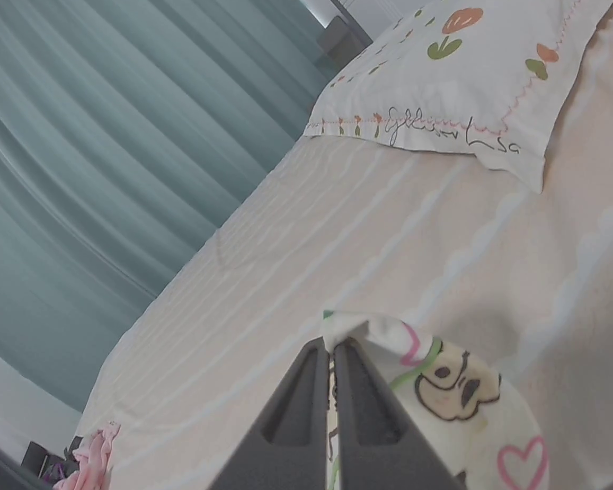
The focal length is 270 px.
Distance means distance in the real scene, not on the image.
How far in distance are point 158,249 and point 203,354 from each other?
1.14 m

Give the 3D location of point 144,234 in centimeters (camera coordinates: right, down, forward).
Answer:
(-84.0, -3.2, 132.2)

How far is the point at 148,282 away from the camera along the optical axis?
1426mm

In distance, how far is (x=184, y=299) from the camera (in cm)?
75.4

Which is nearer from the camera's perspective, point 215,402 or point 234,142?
point 215,402

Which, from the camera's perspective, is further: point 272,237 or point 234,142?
point 234,142

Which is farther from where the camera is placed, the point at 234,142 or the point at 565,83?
the point at 234,142

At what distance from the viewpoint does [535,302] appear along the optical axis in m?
0.12

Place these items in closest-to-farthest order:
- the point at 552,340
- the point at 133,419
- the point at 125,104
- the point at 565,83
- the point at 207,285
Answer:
the point at 552,340, the point at 565,83, the point at 133,419, the point at 207,285, the point at 125,104

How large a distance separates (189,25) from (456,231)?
1423 mm

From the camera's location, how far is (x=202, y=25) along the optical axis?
3.220 feet

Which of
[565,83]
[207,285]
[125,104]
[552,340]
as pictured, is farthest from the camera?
[125,104]

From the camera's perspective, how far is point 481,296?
6.10 inches

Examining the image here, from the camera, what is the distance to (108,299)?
1414 mm

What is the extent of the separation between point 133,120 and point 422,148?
1.34 metres

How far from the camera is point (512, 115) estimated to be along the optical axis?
15.0 cm

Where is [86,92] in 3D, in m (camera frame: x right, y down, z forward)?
(-1.084, -0.676, 0.982)

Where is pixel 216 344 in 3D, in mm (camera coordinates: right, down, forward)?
(-138, 155, 410)

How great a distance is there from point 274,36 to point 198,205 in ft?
3.01

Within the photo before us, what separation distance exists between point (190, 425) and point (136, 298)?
1399 mm

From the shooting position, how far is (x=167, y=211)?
4.265 ft

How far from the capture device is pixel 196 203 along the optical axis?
1312 millimetres

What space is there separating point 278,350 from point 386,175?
24.3 cm
